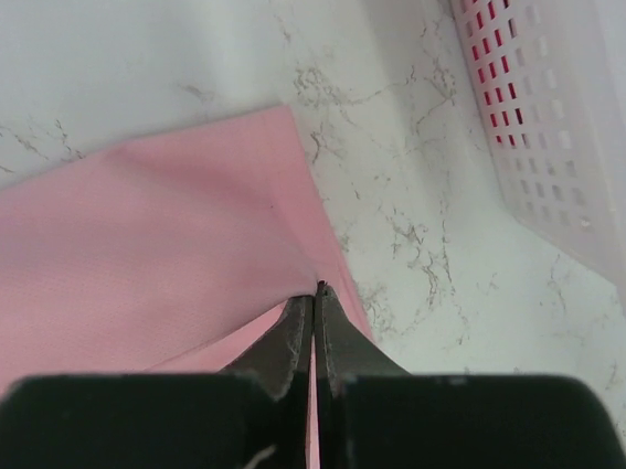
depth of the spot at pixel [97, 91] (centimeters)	19
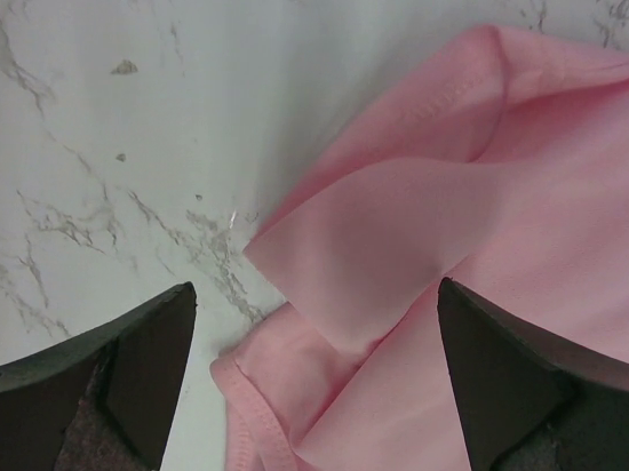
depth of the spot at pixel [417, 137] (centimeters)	17
